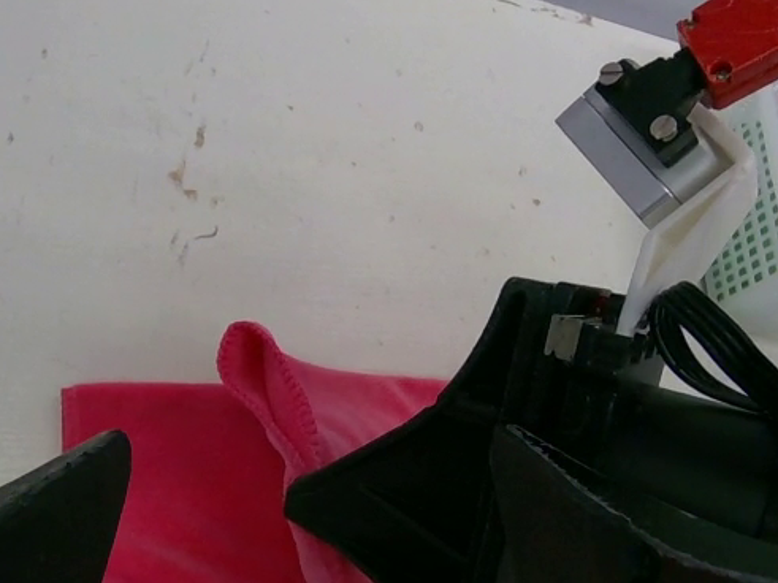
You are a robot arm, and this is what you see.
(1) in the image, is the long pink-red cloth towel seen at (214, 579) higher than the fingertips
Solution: no
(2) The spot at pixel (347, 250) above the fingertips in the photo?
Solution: yes
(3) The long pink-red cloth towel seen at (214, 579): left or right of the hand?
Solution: left
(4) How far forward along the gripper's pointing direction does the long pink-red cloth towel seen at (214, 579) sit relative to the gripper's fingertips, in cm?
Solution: 3.6
